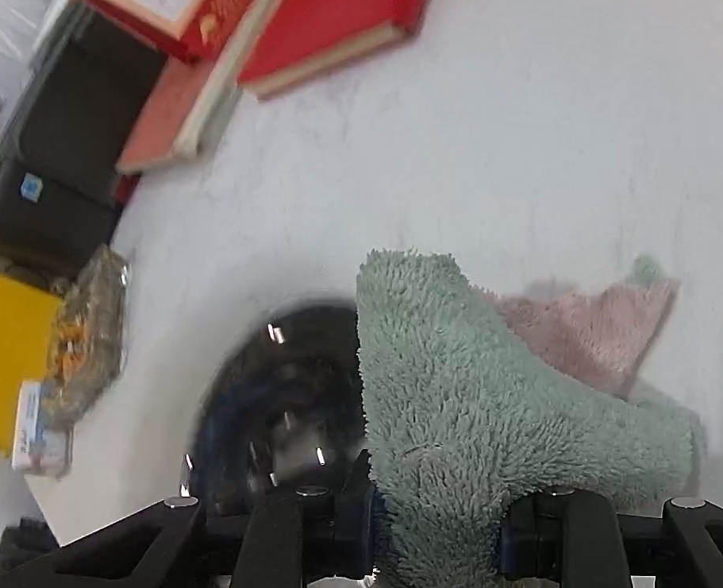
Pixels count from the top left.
shallower of the surface at (545, 169) and the surface at (273, 71):
the surface at (545, 169)
lens-to-surface at (112, 50) distance:
0.581 m
depth reading for the surface at (82, 454):
0.500 m
farther of the surface at (194, 69) and the surface at (478, 392):
the surface at (194, 69)
the surface at (545, 169) to the surface at (112, 50) dist:
0.542 m
lens-to-surface at (9, 250) distance:
0.570 m
